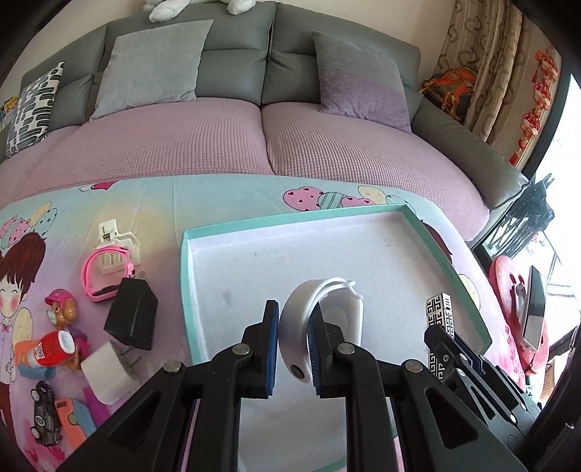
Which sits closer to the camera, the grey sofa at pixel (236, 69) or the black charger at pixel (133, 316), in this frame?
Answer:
black charger
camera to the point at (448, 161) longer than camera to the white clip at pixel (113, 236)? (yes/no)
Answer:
yes
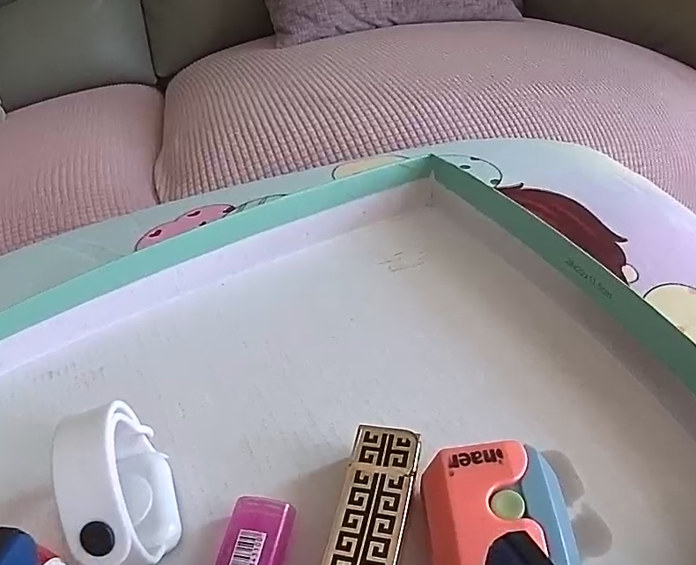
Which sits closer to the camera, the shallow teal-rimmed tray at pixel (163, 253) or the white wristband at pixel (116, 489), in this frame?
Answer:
white wristband
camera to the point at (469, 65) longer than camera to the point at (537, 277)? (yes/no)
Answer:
yes
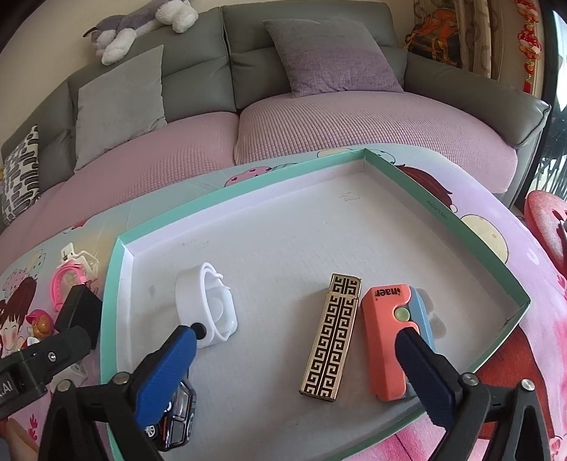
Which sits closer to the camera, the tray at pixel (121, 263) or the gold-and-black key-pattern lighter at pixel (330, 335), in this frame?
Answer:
gold-and-black key-pattern lighter
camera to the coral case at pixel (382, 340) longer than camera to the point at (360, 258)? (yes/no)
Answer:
no
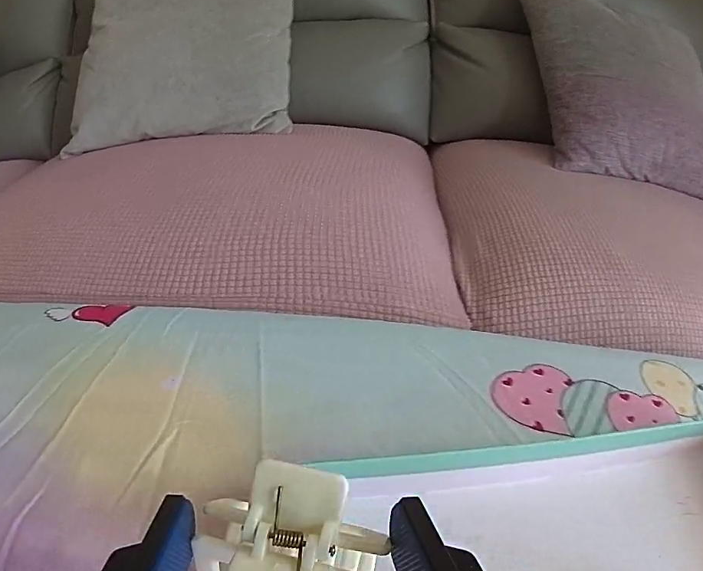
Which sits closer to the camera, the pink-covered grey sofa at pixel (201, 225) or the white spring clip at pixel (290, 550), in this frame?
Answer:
white spring clip
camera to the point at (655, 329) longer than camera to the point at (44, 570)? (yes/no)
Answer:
yes
